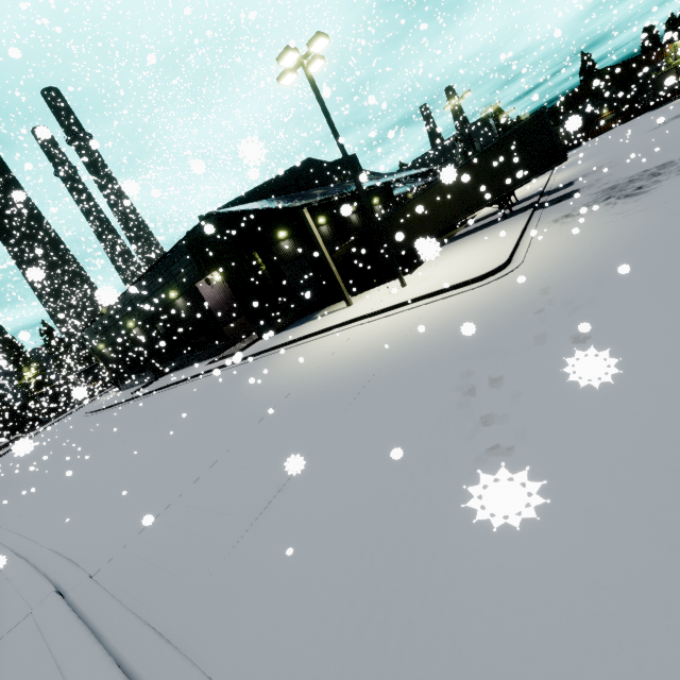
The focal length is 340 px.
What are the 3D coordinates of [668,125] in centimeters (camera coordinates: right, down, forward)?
(2472, -1610, 2556)

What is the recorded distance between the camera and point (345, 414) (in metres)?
6.98

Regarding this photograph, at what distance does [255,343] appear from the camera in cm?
2189

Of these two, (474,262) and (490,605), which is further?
(474,262)

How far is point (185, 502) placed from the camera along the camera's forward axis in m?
6.84

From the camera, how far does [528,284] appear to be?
29.1ft

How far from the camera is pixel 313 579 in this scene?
3680 millimetres

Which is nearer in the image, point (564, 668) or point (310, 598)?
point (564, 668)

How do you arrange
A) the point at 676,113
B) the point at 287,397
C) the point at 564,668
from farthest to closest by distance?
the point at 676,113 → the point at 287,397 → the point at 564,668

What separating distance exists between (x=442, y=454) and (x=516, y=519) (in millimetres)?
3900

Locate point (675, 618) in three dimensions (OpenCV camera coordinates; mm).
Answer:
(2107, 1753, 2137)

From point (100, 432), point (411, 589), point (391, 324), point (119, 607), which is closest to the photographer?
point (411, 589)

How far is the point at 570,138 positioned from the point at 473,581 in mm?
73933

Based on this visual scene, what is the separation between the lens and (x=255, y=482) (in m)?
6.18

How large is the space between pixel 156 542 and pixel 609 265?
10689 mm

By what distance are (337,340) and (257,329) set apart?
34.2 feet

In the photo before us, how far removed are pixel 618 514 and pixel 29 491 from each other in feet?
67.6

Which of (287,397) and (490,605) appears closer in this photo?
(490,605)

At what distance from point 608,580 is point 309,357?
10.9m

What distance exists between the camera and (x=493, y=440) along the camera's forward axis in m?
4.31

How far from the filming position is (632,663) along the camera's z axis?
2055 mm

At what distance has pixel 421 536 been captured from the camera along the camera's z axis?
3.55 m

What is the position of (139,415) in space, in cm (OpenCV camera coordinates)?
(-1135, 430, 1927)
